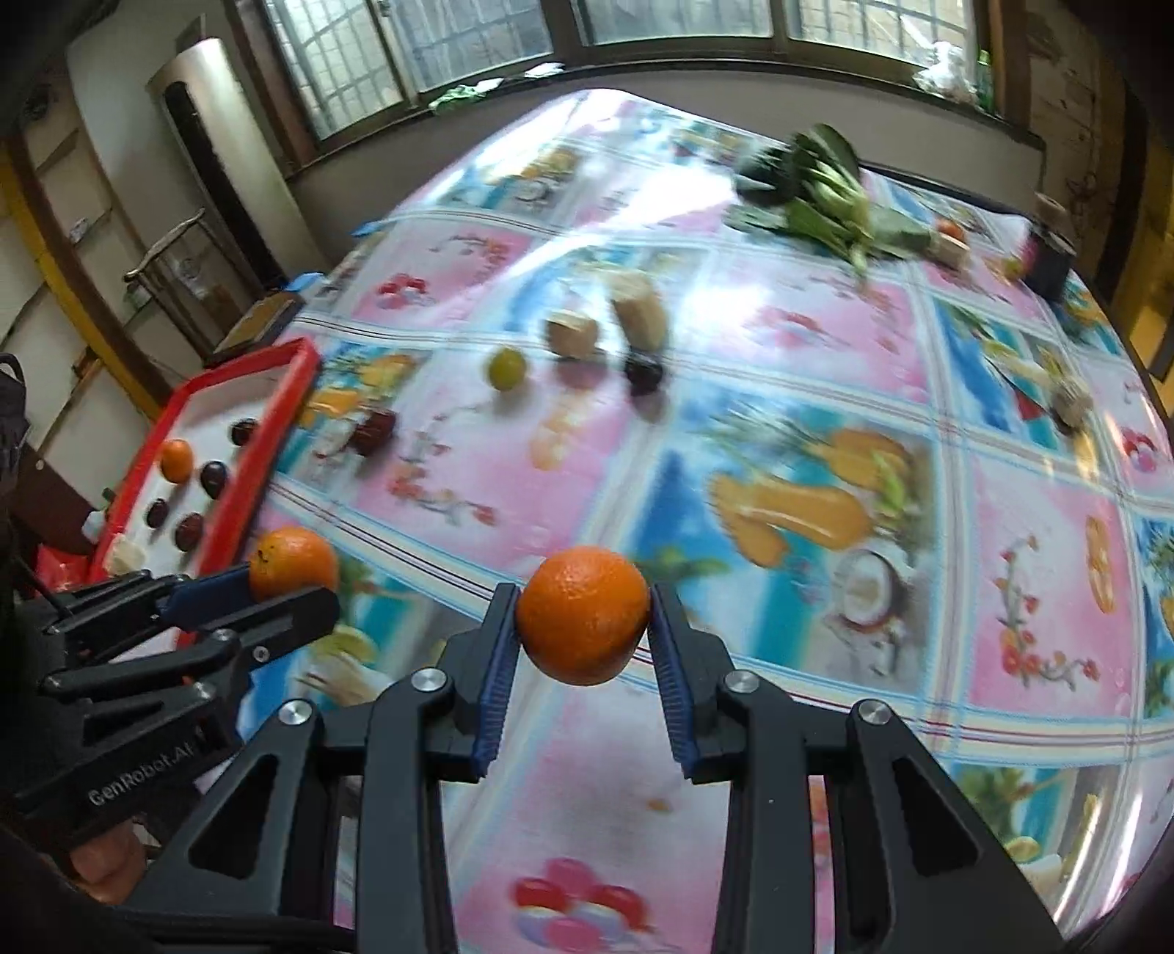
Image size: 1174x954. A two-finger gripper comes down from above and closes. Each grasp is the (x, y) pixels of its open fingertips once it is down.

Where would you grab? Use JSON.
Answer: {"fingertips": [[594, 387], [699, 374]]}

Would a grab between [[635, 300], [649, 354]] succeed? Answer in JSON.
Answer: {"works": true}

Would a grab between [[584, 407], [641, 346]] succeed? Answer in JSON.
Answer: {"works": false, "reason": "finger_hits_object"}

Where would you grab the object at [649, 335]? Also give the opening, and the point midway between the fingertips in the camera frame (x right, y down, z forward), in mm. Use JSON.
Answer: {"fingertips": [[604, 355], [672, 303]], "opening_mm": 58, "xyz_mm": [32, -86, 237]}

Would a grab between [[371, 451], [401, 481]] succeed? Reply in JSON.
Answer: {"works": false, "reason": "finger_hits_object"}

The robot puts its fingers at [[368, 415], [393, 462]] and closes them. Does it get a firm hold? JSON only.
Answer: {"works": true}

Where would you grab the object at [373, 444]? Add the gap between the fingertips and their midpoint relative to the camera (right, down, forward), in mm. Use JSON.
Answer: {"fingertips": [[343, 461], [416, 409]], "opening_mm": 53, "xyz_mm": [-116, -28, 241]}

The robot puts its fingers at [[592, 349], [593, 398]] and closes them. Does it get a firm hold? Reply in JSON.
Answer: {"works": false, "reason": "misses"}

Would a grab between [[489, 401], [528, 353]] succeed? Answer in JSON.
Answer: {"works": true}

